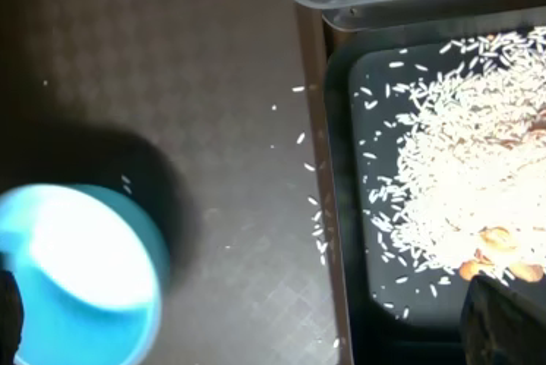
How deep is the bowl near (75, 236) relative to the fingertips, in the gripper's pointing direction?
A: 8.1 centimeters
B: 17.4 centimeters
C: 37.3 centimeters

B

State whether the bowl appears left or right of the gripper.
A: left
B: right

A

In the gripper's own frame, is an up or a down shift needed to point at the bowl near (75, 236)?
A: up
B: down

B

